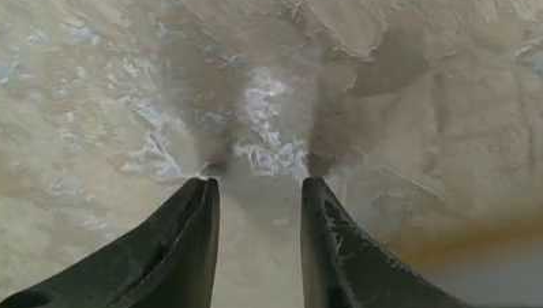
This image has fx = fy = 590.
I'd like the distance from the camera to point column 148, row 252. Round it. About 9 centimeters.
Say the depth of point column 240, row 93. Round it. About 14 centimeters.
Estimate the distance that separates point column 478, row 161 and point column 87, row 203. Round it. About 11 centimeters.
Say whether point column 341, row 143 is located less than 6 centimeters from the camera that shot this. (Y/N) N.
